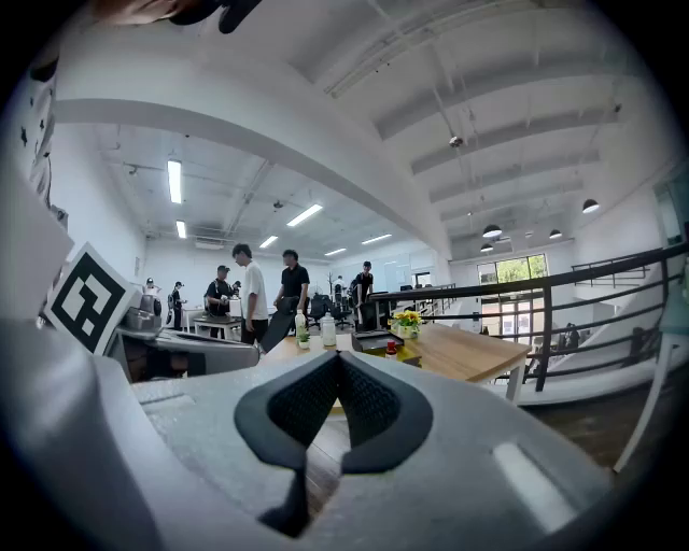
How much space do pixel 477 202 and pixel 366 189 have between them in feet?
14.102

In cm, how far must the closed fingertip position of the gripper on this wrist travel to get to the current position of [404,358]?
61.5

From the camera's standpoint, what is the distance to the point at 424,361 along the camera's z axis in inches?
22.93

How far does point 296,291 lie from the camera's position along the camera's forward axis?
2321mm

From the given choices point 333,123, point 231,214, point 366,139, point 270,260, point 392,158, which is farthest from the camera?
point 270,260

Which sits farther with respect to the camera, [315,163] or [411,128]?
[411,128]

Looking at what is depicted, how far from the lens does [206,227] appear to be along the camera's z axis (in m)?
4.249

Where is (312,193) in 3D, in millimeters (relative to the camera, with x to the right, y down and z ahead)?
(-735, -1948, 3671)

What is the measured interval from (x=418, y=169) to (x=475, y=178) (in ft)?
5.253

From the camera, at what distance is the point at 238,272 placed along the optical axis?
5356mm

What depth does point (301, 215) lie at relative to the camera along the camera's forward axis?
3.398 m

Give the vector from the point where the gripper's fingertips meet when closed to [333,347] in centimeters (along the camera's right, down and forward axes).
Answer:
(-5.0, 36.9, 78.0)

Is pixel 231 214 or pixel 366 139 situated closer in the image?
pixel 366 139

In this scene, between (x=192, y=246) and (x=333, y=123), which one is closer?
(x=333, y=123)

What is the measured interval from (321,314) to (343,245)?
9.001ft

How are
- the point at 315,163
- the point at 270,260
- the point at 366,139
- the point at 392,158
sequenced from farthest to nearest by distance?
the point at 270,260 → the point at 392,158 → the point at 366,139 → the point at 315,163

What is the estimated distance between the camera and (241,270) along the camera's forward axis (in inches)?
215.15

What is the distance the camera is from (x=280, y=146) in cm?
101.5

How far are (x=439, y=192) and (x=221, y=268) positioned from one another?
532.4 cm

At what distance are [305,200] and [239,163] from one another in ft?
6.110

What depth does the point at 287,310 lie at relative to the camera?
4.251ft

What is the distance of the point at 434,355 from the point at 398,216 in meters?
2.186

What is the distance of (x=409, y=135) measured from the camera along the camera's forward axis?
2160 millimetres

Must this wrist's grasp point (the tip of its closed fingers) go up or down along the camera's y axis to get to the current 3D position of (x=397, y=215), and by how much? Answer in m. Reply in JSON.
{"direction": "up", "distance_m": 0.936}

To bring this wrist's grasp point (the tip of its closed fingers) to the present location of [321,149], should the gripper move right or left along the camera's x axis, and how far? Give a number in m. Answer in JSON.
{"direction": "left", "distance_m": 0.192}

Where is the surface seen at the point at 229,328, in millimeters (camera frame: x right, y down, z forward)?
(-1480, 722, 1821)

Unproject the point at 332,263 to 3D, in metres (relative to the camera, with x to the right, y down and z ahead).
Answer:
(-0.413, -0.394, 6.055)
